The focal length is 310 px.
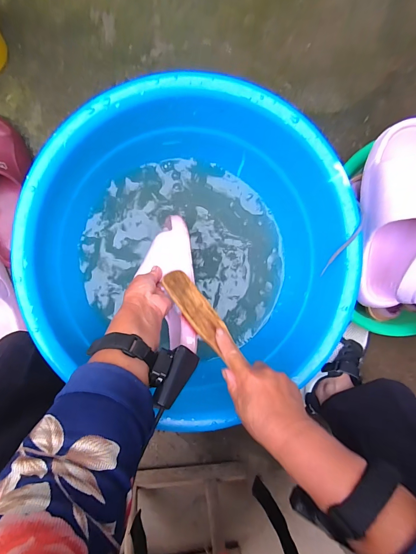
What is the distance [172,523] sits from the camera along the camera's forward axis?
0.570m

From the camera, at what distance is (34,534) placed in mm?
154

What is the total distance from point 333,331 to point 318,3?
1.900 ft

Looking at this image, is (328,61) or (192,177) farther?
(328,61)

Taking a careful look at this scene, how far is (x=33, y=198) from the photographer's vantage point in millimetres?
376

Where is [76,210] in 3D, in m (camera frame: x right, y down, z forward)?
(-0.200, -0.096, 0.458)

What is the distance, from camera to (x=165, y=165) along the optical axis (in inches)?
20.88

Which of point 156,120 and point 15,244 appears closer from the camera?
point 15,244

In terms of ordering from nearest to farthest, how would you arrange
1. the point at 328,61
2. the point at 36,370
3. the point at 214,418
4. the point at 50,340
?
the point at 36,370 < the point at 50,340 < the point at 214,418 < the point at 328,61

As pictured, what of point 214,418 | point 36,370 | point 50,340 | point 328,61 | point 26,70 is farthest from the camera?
point 328,61

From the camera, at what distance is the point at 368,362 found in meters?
0.650

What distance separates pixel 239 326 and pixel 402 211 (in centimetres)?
28.5

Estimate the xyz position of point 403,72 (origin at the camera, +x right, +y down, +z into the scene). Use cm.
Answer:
(35.1, -36.5, 65.8)

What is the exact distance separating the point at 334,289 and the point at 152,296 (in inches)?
10.49

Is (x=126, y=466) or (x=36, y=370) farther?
(x=36, y=370)

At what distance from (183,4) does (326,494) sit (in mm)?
740

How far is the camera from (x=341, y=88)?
0.641m

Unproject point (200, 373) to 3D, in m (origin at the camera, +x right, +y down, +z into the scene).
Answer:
(-0.015, 0.171, 0.517)

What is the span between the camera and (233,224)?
1.830 feet

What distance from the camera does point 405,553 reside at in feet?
0.722

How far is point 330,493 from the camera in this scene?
0.253 m

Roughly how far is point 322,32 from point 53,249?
608 mm

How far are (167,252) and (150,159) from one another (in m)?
0.163
